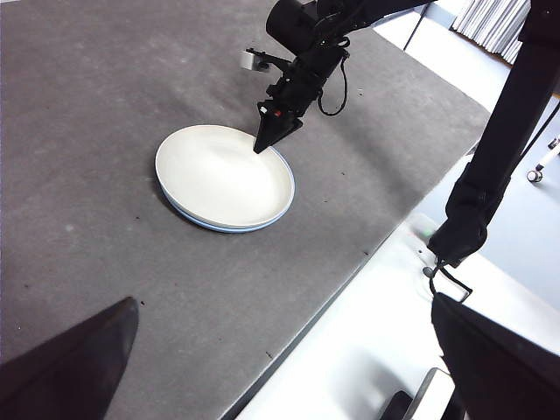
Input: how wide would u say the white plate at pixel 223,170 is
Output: About 204 mm.
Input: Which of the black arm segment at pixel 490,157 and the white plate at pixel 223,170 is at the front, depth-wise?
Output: The black arm segment.
